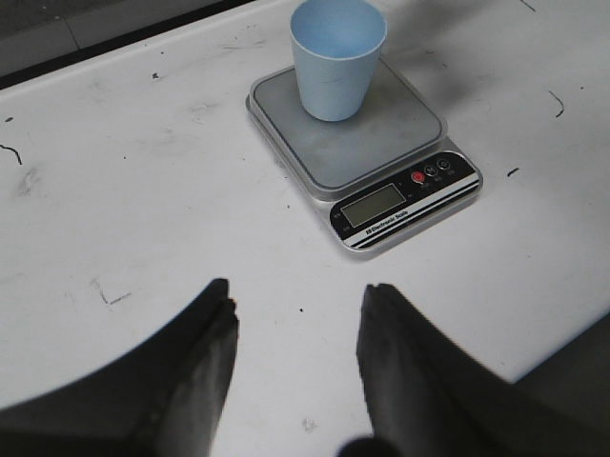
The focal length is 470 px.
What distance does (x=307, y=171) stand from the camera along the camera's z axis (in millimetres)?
392

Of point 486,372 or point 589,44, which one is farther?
point 589,44

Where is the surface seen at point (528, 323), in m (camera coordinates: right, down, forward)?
(0.173, 0.090, 0.366)

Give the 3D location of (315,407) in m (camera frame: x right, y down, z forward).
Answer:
(0.007, 0.141, 0.332)

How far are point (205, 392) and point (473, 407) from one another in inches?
1.94

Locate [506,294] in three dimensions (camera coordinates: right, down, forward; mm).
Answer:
(161, 70, 378)

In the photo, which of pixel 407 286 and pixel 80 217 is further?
pixel 80 217

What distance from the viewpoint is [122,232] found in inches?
15.80

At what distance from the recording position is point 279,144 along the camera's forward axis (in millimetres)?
415

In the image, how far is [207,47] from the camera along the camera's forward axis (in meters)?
0.524

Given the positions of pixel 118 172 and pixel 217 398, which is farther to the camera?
pixel 118 172

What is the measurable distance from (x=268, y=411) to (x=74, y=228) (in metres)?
0.225

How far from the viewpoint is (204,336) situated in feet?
0.296

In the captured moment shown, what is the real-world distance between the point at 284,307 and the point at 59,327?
0.171 m

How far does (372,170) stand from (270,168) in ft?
0.325

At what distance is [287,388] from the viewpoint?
33.8 cm

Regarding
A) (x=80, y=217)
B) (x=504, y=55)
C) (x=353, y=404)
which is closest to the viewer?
(x=353, y=404)

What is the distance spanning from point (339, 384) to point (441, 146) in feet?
0.747

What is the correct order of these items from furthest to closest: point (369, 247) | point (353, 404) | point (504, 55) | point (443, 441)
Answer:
point (504, 55) > point (369, 247) > point (353, 404) > point (443, 441)

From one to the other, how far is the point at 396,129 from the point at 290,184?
0.107m

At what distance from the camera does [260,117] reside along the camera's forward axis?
42.8 centimetres

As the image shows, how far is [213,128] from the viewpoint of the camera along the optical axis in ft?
1.521

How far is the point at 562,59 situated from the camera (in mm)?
523
